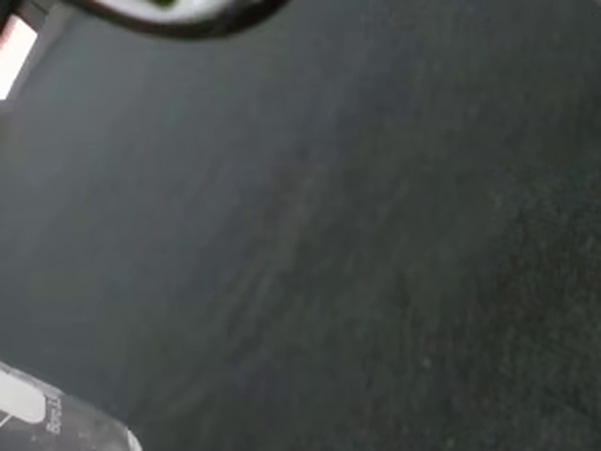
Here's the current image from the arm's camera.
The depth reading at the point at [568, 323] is 135 millimetres.
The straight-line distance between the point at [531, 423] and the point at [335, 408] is 45 millimetres.
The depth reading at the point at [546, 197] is 154 millimetres.
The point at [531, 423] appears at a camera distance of 131 millimetres.
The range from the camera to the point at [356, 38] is 253 millimetres.
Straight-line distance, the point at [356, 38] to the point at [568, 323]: 128 millimetres.
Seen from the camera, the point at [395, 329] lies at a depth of 170 millimetres.
